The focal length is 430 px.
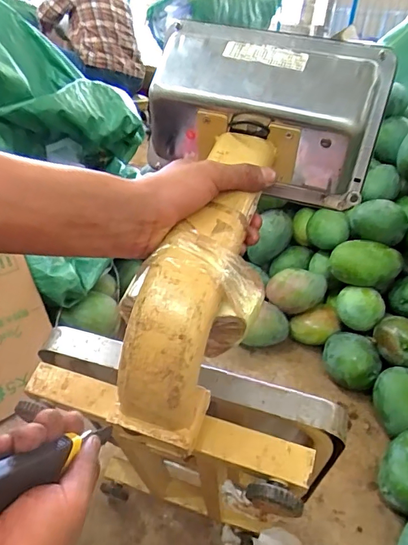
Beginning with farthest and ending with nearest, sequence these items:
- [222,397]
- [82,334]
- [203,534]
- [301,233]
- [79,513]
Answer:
[301,233], [203,534], [82,334], [222,397], [79,513]

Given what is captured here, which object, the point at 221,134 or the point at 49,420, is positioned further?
the point at 221,134

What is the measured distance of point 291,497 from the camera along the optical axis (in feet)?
1.042

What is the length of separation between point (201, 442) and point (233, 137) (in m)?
0.280

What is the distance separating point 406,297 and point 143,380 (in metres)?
0.760

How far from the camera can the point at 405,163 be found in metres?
1.053

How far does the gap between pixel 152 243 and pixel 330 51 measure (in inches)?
10.02

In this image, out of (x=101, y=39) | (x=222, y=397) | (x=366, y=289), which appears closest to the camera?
(x=222, y=397)

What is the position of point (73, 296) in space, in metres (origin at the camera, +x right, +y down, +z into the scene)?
(-0.246, 0.045, 0.823)

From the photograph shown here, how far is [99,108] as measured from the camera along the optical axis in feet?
3.278

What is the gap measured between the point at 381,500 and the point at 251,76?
0.639 metres

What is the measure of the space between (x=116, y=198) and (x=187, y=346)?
0.387 ft

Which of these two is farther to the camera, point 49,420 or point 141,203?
point 141,203

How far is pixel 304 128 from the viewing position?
0.395 m

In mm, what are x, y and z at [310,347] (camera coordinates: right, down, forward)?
(235, 165, 959)

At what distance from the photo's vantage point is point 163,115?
43.1cm

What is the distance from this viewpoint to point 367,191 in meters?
1.048

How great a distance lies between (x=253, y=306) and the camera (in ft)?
1.060

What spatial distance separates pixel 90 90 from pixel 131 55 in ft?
4.590

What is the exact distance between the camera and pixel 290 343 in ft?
3.200

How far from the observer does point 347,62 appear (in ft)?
1.347

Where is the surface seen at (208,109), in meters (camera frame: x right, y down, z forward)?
(0.005, -0.155, 0.413)

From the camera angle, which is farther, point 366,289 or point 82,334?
point 366,289
